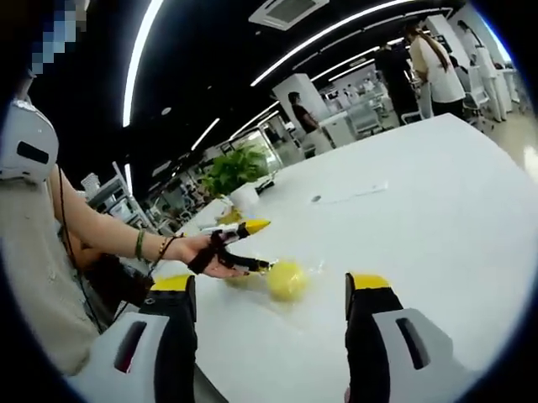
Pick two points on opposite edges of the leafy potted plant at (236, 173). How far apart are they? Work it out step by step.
Real span ~ 28.9 cm
Endpoints: (227, 194), (250, 146)
Span in the image = sqrt((250 - 227)**2 + (194 - 146)**2) = 53 px
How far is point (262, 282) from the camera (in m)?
0.385
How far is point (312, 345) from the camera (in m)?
0.188
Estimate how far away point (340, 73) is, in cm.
491.6
